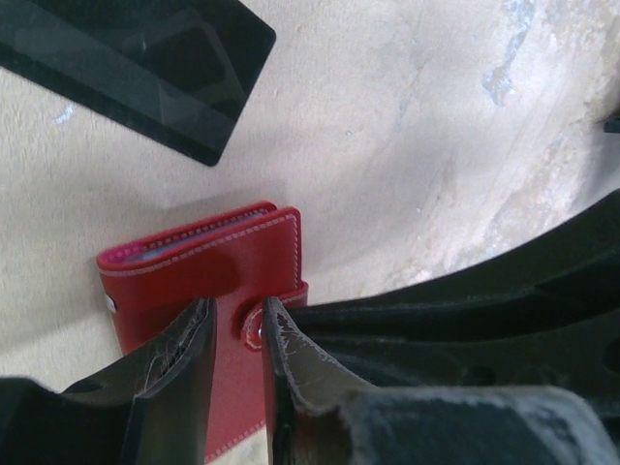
Centering the tool tip on the black card at <152, 60> calls for a sideways translation of 0.026 meters left.
The distance from the fingertips to the red card holder at <227, 257> is 0.018 meters.
Only counting the approach direction, the black card at <152, 60> is forward of the fingertip plane by 0.045 meters.
